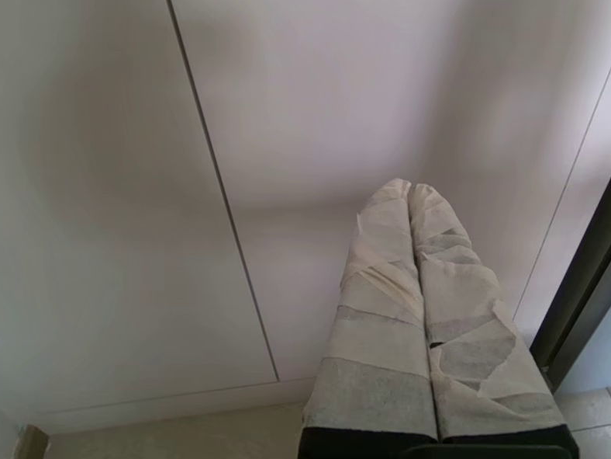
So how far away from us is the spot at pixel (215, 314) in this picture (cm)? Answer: The spot at pixel (215, 314) appears at a camera distance of 82.9 cm.
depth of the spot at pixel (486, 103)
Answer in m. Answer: The estimated depth of the spot at pixel (486, 103) from the camera is 0.567 m.
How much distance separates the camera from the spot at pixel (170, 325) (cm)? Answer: The depth of the spot at pixel (170, 325) is 83.8 cm.
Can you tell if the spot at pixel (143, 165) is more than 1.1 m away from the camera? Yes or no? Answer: No
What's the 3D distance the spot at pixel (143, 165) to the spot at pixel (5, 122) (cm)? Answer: Measured point to point, the spot at pixel (143, 165) and the spot at pixel (5, 122) are 13.1 cm apart.
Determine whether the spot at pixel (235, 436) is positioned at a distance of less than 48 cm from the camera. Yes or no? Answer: No
